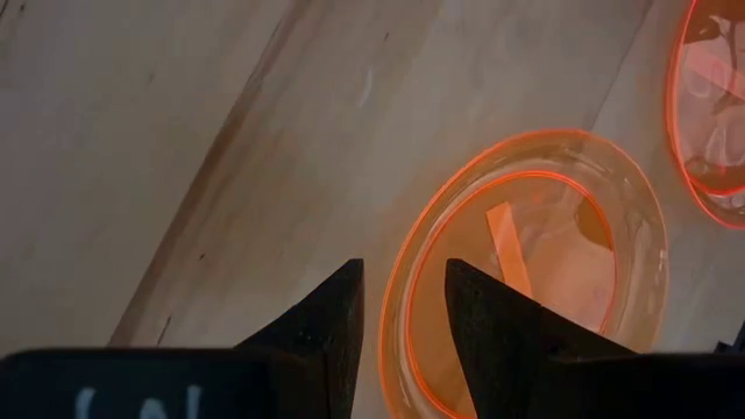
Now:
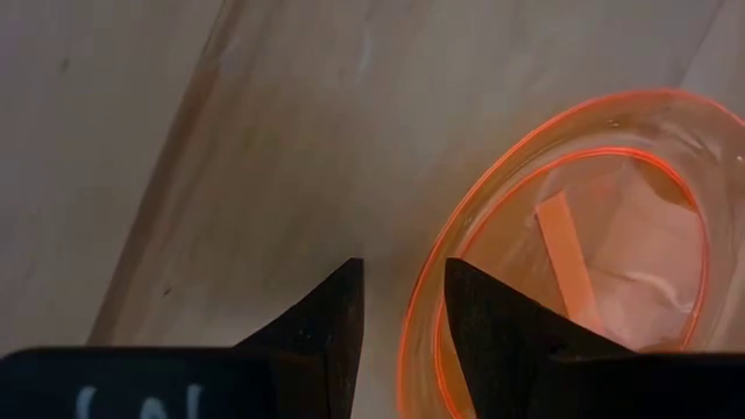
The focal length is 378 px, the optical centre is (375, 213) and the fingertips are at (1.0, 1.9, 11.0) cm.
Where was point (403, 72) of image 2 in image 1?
[393, 103]
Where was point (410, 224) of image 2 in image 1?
[390, 221]
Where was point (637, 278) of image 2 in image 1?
[564, 280]
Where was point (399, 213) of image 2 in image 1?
[382, 212]
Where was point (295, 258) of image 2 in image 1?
[301, 243]
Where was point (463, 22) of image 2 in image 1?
[438, 71]
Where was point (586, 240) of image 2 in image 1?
[523, 242]
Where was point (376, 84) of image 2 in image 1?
[373, 110]
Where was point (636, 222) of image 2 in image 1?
[560, 230]
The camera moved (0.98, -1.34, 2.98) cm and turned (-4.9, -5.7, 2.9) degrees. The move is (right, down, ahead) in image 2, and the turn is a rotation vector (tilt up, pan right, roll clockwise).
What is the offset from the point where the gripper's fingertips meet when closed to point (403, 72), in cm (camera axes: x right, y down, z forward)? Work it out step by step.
Same point in image 1: (393, 103)
Lens distortion: small
Corrected for the turn = (393, 103) rotated by (4.9, 5.7, -2.9) degrees = (425, 64)
Parallax in x = 425 - 403 = 22 px
Pixels from centre = 425 - 375 = 50 px
Depth = (focal length * move right - pixels from centre * move ahead) / parallax = (378 * 0.98 - 50 * 2.98) / 22 = (370.44 - 149) / 22 = 221.44 / 22 = 10.1 cm
Right of the camera = (x - centre x) * depth / focal length = (403 - 375) * 10.1 / 378 = 0.7 cm
Down from the camera = (y - centre y) * depth / focal length = (72 - 213) * 10.1 / 378 = -3.8 cm
Offset = (right, down, depth) - fingertips = (0.7, -3.8, 10.1) - (1.0, 1.9, 11.0) = (-0.3, -5.7, -0.9) cm
Between the fingers? no
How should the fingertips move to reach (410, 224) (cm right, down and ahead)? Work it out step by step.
Same point in image 1: (390, 221)
Lens distortion: small
Corrected for the turn = (390, 221) rotated by (4.9, 5.7, -2.9) degrees = (428, 187)
Parallax in y = 187 - 224 = -37 px
Pixels from centre = 187 - 213 = -26 px
Depth = (focal length * move down - pixels from centre * move ahead) / parallax = (378 * (-1.34) - (-26) * 2.98) / (-37) = (-506.52 - (-77.48)) / (-37) = -429.04 / (-37) = 11.6 cm
Right of the camera = (x - centre x) * depth / focal length = (410 - 375) * 11.6 / 378 = 1.1 cm
Down from the camera = (y - centre y) * depth / focal length = (224 - 213) * 11.6 / 378 = 0.3 cm
Offset = (right, down, depth) - fingertips = (1.1, 0.3, 11.6) - (1.0, 1.9, 11.0) = (0.1, -1.6, 0.6) cm
Between the fingers? maybe
